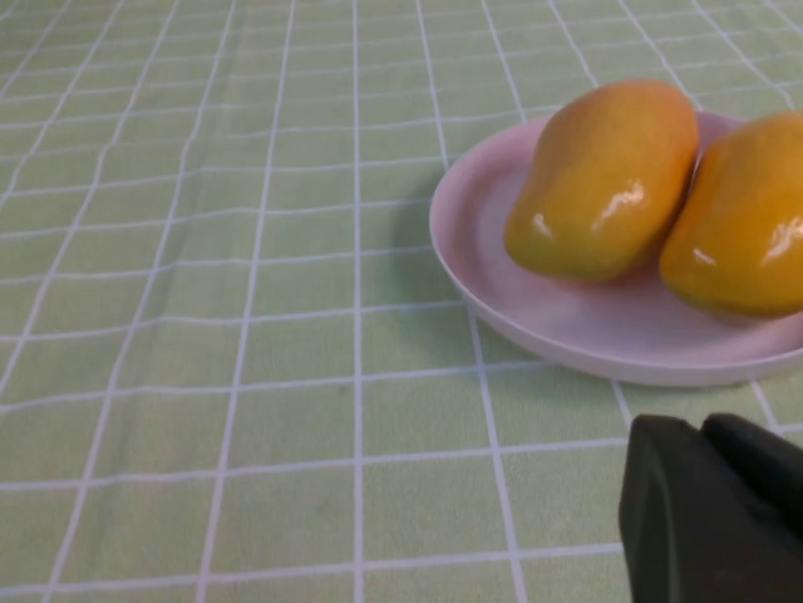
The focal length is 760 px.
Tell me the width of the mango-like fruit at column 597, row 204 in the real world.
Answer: ~6.4 cm
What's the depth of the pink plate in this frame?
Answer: ~29.5 cm
